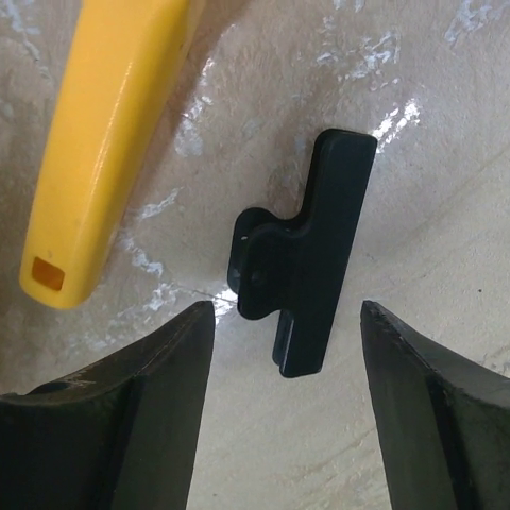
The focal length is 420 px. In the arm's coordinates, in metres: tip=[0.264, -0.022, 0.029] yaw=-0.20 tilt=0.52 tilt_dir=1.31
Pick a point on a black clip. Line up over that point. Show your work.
Black clip: at (288, 262)
Where the gripper would land: (286, 301)
Gap right in the image ≈ 0.001 m
Gap up in the image ≈ 0.016 m
Image right, in the arm's axes = (cos(yaw), sin(yaw)) = (cos(-0.20), sin(-0.20)) = (0.980, -0.199)
Image up, in the arm's axes = (-sin(yaw), cos(yaw)) = (0.199, 0.980)
Move = gap right * image right + gap up * image up = 0.001 * (0.980, -0.199) + 0.016 * (0.199, 0.980) = (0.004, 0.015) m
Target = tip + move = (0.264, -0.022) + (0.004, 0.015) = (0.268, -0.007) m
Length of the move = sqrt(0.004^2 + 0.015^2) = 0.016 m
Lined up to begin with (within 0.02 m)? 0.016 < 0.02, so yes
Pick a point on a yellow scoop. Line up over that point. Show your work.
Yellow scoop: at (130, 43)
Where the gripper would land: (286, 301)
Gap right in the image ≈ -0.036 m
Gap up in the image ≈ 0.083 m
Image right, in the arm's axes = (cos(yaw), sin(yaw)) = (cos(-0.20), sin(-0.20)) = (0.980, -0.199)
Image up, in the arm's axes = (-sin(yaw), cos(yaw)) = (0.199, 0.980)
Move = gap right * image right + gap up * image up = -0.036 * (0.980, -0.199) + 0.083 * (0.199, 0.980) = (-0.019, 0.089) m
Target = tip + move = (0.264, -0.022) + (-0.019, 0.089) = (0.245, 0.067) m
Length of the move = sqrt((-0.019)^2 + 0.089^2) = 0.091 m
Lined up to begin with (within 0.02 m)? 0.091 >= 0.02, so no
